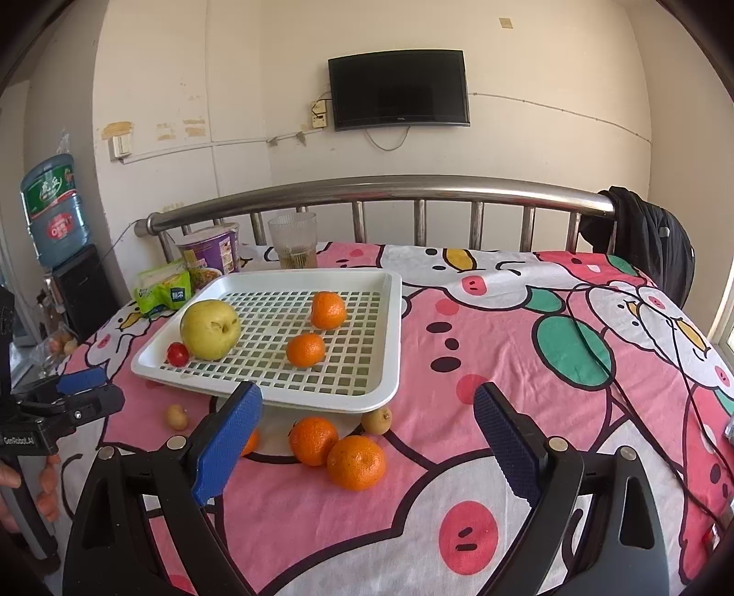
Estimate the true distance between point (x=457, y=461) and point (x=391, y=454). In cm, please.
Roughly 5.4 cm.
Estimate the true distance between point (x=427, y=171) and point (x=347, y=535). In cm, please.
Roughly 165.2 cm.
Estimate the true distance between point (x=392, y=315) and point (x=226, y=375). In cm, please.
Roughly 19.4 cm.
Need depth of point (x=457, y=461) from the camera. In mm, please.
188 mm.
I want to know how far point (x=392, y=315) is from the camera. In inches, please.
Roughly 12.2 in.
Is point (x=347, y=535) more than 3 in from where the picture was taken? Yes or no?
yes
